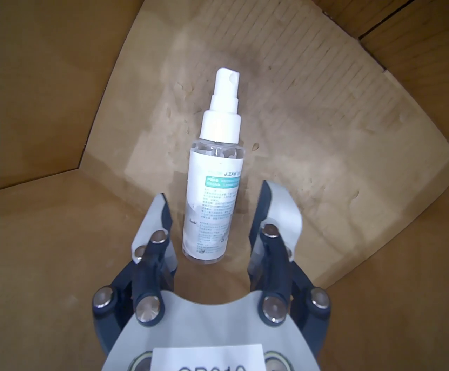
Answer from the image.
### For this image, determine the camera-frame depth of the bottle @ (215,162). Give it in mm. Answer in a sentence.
Seen from the camera, the bottle @ (215,162) lies at a depth of 116 mm.

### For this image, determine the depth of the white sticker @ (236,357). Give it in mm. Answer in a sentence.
Seen from the camera, the white sticker @ (236,357) lies at a depth of 48 mm.

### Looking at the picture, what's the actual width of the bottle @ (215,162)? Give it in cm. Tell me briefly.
The breadth of the bottle @ (215,162) is about 3.8 cm.

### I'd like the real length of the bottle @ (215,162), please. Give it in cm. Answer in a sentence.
The estimate for the length of the bottle @ (215,162) is 14.5 cm.

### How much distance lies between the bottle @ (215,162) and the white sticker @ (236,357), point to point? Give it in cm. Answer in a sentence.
From the bottle @ (215,162) to the white sticker @ (236,357) it is 9.4 cm.

